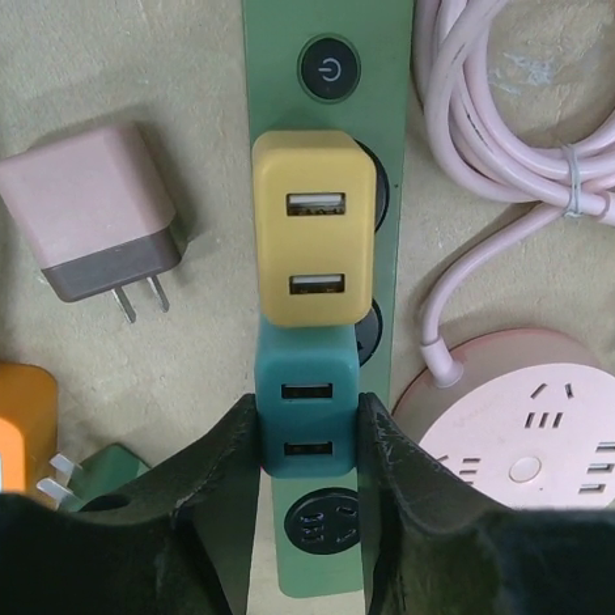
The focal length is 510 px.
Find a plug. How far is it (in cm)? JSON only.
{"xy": [85, 195], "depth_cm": 14.4}
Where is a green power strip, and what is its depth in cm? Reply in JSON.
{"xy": [326, 62], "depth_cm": 13.5}
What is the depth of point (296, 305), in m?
0.115
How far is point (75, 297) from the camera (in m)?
0.156
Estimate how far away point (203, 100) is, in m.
0.162
